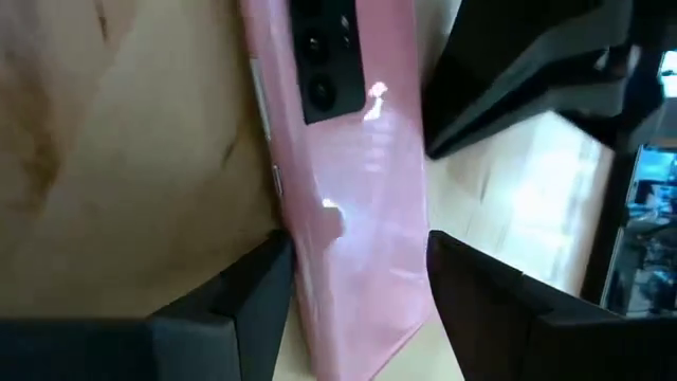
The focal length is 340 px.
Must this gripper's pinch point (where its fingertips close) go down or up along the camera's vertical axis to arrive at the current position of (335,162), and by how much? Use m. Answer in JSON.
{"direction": "up", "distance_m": 0.027}

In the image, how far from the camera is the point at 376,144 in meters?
0.118

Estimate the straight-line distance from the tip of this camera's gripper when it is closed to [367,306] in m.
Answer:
0.030

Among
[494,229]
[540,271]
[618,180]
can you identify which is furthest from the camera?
[618,180]

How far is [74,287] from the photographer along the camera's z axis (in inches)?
3.06

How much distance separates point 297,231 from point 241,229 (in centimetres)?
1.7

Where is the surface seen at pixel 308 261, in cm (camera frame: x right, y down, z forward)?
(-0.9, 2.2, 10.6)

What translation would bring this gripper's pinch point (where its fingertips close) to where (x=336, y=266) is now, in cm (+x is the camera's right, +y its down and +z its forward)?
(-1.1, 0.7, 0.4)

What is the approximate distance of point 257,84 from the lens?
0.306ft

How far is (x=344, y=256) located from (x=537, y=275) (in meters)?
0.251

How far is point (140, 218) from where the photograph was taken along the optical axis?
8.5cm

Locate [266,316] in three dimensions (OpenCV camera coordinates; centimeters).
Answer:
(-1.5, 2.7, 7.4)

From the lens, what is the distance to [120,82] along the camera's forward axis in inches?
3.08

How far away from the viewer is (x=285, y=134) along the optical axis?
96 mm

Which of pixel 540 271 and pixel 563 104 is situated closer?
pixel 563 104

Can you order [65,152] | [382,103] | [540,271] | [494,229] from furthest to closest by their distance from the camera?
[540,271]
[494,229]
[382,103]
[65,152]

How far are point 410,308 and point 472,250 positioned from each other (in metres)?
0.067

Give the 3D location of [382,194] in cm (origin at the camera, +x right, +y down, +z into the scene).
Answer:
(1.6, 0.2, 12.4)

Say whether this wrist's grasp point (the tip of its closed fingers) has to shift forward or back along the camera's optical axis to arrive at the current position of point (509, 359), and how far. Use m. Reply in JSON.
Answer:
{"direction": "back", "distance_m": 0.044}

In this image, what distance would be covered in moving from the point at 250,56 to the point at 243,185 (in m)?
0.037

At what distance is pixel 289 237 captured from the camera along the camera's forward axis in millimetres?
99

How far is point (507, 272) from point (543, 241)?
0.256 m

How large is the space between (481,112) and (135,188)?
11.6cm

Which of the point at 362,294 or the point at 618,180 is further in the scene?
the point at 618,180

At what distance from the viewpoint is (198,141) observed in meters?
0.092

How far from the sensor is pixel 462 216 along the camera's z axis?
19.1cm

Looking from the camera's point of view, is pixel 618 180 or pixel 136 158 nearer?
pixel 136 158
